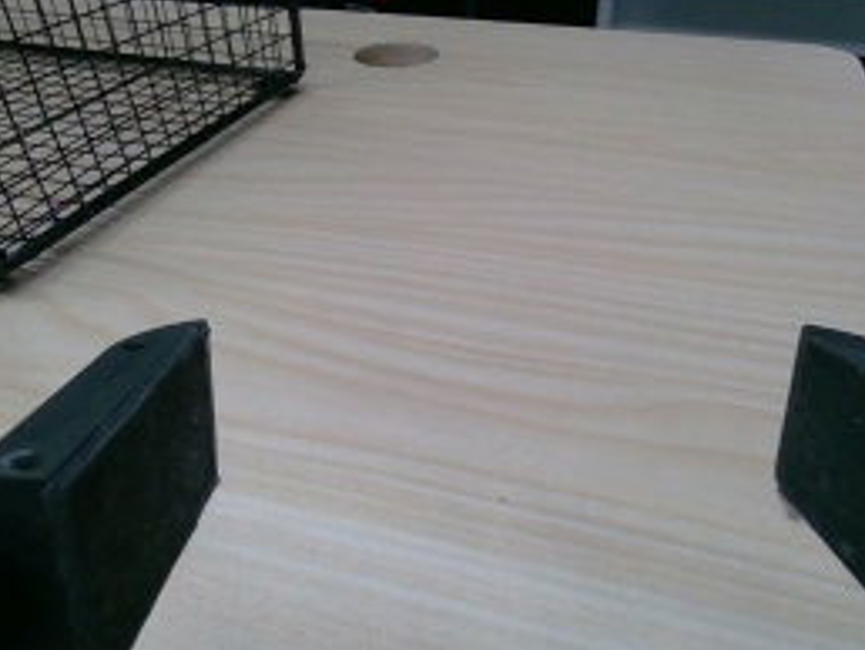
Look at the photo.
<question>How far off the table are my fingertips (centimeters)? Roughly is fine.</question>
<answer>6 cm.</answer>
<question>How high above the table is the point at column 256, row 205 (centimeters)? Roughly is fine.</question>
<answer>0 cm.</answer>
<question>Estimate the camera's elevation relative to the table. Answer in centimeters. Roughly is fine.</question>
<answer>13 cm.</answer>
